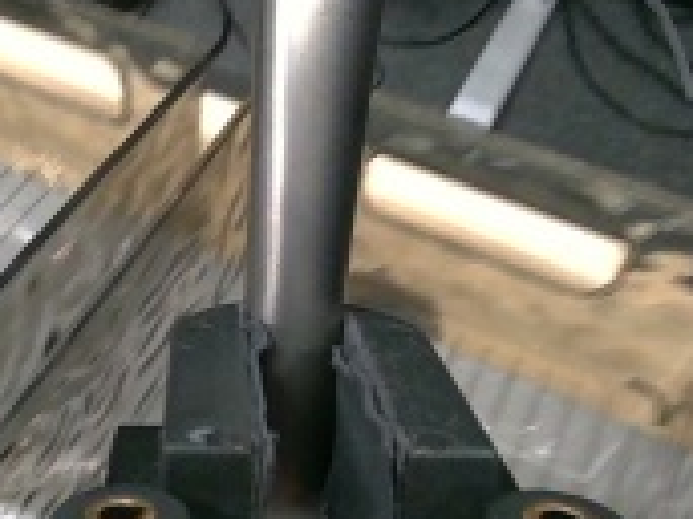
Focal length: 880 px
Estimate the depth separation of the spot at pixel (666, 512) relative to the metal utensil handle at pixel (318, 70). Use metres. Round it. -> 0.17 m
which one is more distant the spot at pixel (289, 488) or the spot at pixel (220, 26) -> The spot at pixel (220, 26)
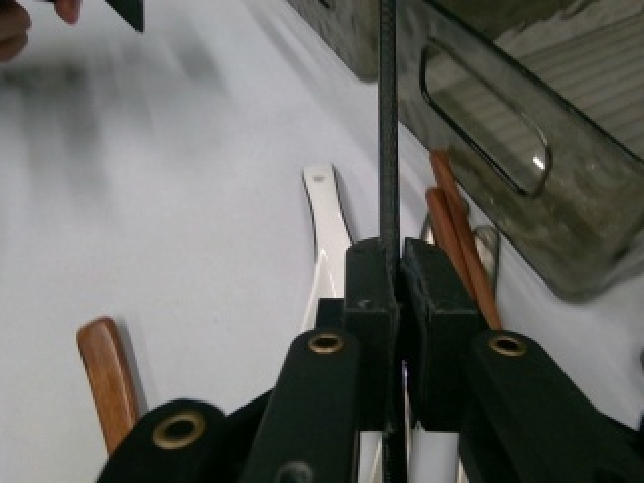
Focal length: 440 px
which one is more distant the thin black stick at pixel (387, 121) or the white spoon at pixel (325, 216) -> The white spoon
